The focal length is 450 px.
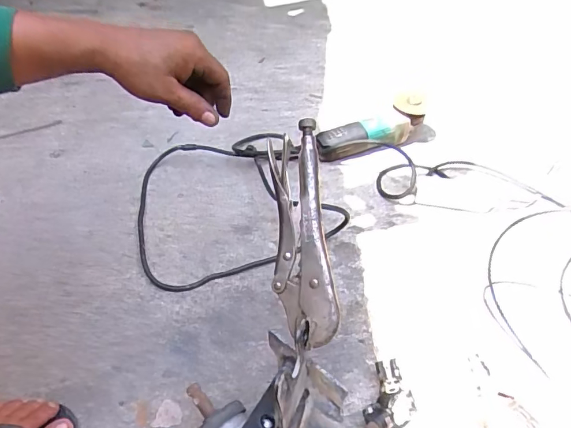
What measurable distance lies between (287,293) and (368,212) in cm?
44.5

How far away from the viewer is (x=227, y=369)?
1.956 ft

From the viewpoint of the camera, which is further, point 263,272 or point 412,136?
point 412,136

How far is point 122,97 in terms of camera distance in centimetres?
104.5

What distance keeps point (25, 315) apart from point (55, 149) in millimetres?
400

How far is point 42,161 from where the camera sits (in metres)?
0.879

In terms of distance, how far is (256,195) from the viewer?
0.852 meters

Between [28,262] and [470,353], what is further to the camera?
[28,262]

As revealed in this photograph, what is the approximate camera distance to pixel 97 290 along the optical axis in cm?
66.9

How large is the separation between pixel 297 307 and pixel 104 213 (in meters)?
0.501

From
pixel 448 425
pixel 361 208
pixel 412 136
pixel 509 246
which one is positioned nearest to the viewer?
pixel 448 425

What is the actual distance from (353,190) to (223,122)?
12.79 inches

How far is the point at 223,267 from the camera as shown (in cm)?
71.6

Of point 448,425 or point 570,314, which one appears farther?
point 570,314

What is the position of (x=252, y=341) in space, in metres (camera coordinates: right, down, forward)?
(-0.048, 0.181, 0.629)

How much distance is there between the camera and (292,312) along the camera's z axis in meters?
0.434

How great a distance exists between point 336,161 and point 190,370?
0.532m

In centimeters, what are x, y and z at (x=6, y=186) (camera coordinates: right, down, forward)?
(-52.4, -5.2, 82.0)

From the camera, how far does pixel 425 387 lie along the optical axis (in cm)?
58.5

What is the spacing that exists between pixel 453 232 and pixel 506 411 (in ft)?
1.113

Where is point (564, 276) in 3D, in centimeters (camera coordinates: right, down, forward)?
(47.0, 10.5, 76.3)

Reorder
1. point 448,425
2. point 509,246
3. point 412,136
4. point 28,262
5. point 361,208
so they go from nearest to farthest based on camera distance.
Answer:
point 448,425
point 28,262
point 509,246
point 361,208
point 412,136

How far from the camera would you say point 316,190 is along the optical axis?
43.9 cm
